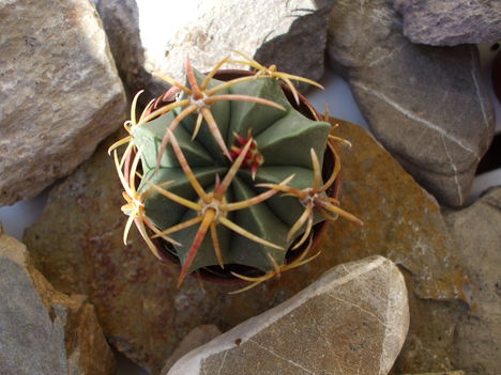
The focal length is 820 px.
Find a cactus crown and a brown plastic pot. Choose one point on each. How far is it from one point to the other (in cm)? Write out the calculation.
Cactus crown: pixel (228, 172), depth: about 21.6 cm
Brown plastic pot: pixel (242, 268), depth: about 26.5 cm
Gap across the image: about 3.0 cm
Depth gap = 26.5 - 21.6 = 4.9 cm
Total distance = sqrt(gap across the image^2 + depth gap^2) = sqrt(3.0^2 + 4.9^2) = 5.7 cm
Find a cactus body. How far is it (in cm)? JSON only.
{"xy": [213, 166], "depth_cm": 23.2}
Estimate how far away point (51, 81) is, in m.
0.294
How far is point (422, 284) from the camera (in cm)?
31.0
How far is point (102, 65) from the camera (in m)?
0.298
